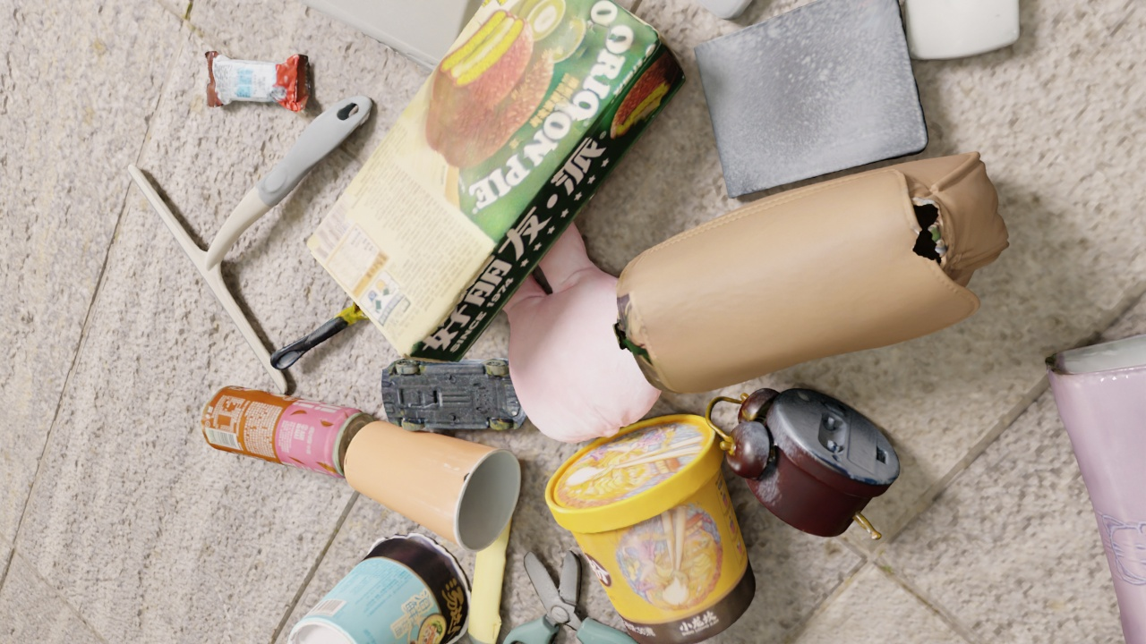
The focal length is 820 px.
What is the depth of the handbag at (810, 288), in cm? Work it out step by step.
Edge pixels: (615, 333), (1008, 233)
Real size ≈ 22.0 cm
Apparent size = √((1008 - 615)² + (333 - 233)²) = 406 px
Depth = focal length × real size / apparent size = 820 × 22.0 / 406 = 44.4 cm
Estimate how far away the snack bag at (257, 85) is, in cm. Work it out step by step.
Edge pixels: (209, 79), (308, 83)
Real size ≈ 7.8 cm
Apparent size = √((308 - 209)² + (83 - 79)²) = 99 px
Depth = focal length × real size / apparent size = 820 × 7.8 / 99 = 64.6 cm
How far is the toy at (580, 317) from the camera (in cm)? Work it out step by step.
Edge pixels: (569, 225), (640, 418)
Real size ≈ 14.2 cm
Apparent size = √((640 - 569)² + (418 - 225)²) = 206 px
Depth = focal length × real size / apparent size = 820 × 14.2 / 206 = 56.5 cm
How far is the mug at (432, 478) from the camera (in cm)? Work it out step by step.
Edge pixels: (343, 464), (515, 507)
Real size ≈ 13.6 cm
Apparent size = √((515 - 343)² + (507 - 464)²) = 177 px
Depth = focal length × real size / apparent size = 820 × 13.6 / 177 = 63.0 cm
